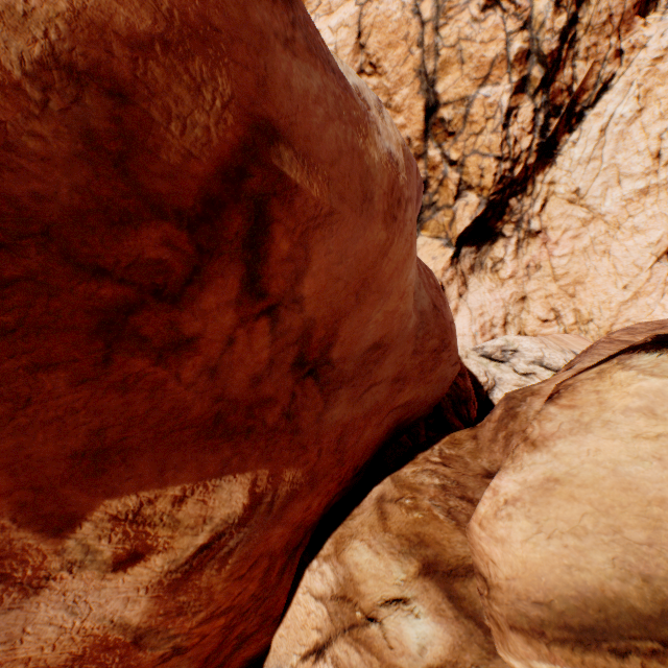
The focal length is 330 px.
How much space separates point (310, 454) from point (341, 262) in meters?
2.96

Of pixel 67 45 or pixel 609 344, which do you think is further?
pixel 609 344

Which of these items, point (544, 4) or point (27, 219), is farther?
point (544, 4)

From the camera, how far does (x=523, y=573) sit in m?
3.06

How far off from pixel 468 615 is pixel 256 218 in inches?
216

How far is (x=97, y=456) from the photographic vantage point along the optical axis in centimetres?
322

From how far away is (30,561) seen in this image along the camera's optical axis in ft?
10.2

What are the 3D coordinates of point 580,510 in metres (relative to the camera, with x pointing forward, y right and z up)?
(3.15, 2.33, -1.67)

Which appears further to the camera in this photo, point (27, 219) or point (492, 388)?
point (492, 388)

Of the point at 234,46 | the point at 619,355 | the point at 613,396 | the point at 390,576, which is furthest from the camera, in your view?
the point at 390,576

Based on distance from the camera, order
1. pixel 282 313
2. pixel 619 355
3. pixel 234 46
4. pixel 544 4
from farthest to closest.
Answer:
pixel 544 4
pixel 619 355
pixel 282 313
pixel 234 46

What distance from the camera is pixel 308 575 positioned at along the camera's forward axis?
20.1ft

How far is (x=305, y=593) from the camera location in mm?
6125

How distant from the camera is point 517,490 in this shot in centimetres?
360

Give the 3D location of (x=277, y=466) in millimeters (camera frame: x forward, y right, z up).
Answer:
(4609, -785, -1822)

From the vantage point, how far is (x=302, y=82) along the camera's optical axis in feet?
9.07

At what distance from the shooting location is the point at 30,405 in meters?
2.48

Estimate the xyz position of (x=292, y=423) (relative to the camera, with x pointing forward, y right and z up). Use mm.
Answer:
(4629, -571, -1237)

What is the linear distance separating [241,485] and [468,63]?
23.1 m

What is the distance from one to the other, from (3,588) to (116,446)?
1511 millimetres

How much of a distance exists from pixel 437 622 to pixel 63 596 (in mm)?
4476

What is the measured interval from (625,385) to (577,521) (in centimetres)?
176

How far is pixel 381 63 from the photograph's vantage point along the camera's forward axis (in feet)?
64.4
